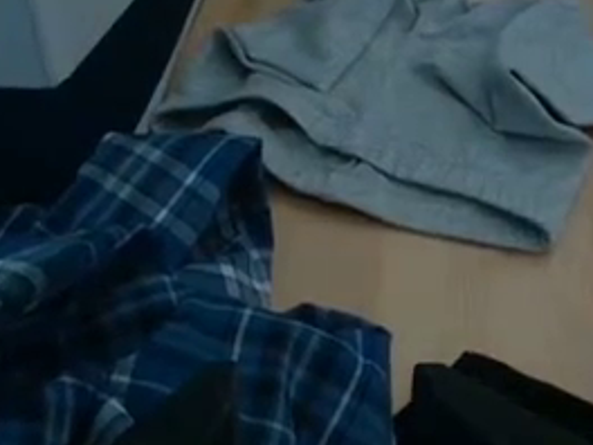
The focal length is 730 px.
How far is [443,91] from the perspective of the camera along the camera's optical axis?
372mm

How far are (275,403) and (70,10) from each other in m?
0.137

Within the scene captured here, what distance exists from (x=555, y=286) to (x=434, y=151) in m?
0.086

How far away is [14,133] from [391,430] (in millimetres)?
159

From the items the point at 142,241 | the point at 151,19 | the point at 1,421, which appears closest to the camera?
the point at 1,421

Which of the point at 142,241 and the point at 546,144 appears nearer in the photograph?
the point at 142,241

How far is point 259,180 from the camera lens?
0.283 meters

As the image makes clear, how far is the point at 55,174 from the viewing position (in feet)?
0.848

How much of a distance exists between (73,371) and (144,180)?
0.289ft

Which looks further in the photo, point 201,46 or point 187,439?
point 201,46

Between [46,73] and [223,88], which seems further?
[223,88]

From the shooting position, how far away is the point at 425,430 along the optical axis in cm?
9.8

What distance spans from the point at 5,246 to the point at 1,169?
0.171 ft

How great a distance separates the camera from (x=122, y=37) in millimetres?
276

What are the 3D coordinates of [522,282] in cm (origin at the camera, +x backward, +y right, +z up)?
(-29.3, 9.0, -2.4)

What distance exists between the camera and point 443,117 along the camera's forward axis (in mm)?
358

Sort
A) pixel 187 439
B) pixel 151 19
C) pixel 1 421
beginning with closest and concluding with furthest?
pixel 187 439
pixel 1 421
pixel 151 19

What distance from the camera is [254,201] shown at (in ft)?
0.944

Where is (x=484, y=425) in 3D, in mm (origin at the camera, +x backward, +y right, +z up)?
(-82, 21, -23)

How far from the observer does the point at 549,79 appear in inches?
14.29

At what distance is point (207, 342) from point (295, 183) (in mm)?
142

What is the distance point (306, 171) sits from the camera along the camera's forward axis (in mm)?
333

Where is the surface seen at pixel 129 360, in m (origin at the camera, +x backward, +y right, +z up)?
(-0.188, -0.044, -0.037)
